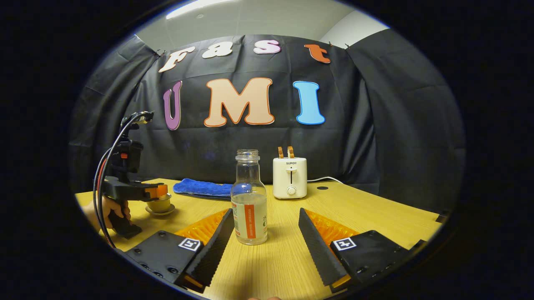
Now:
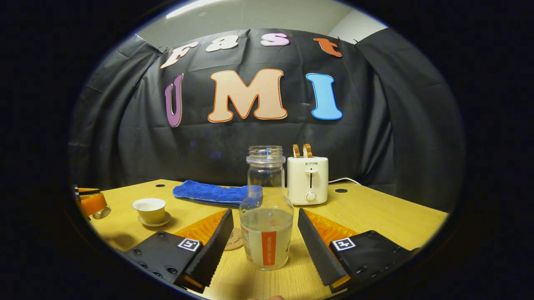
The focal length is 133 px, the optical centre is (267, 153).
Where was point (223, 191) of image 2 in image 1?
[218, 187]
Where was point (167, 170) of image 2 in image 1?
[166, 170]
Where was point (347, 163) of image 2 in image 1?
[329, 164]
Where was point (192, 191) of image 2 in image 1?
[191, 187]
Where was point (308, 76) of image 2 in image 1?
[295, 83]
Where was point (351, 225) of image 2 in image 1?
[325, 214]
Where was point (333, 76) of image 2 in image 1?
[319, 83]
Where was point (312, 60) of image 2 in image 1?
[300, 67]
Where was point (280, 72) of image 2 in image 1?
[269, 81]
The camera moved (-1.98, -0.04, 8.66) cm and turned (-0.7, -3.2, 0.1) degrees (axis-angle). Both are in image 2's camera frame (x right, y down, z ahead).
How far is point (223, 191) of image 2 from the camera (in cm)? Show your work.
Match in image 1: (218, 187)
Lens distortion: too large to triangulate
Depth by eye ≈ 48.4 cm
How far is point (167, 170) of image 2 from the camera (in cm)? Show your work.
Match in image 1: (166, 170)
Lens distortion: too large to triangulate
Depth by eye ≈ 66.1 cm
